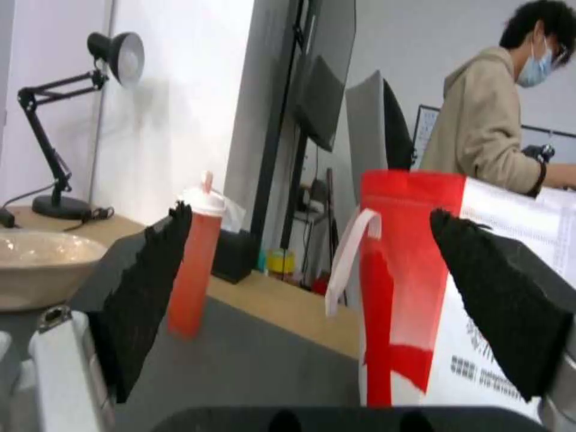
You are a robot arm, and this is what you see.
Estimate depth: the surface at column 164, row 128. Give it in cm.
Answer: ~100.0 centimetres
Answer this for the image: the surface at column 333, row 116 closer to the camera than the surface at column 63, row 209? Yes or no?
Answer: no
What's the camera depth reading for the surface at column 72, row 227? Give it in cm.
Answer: ~82.2 centimetres
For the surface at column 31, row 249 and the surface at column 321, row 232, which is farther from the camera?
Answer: the surface at column 321, row 232
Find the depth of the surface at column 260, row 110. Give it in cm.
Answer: ~107.9 centimetres
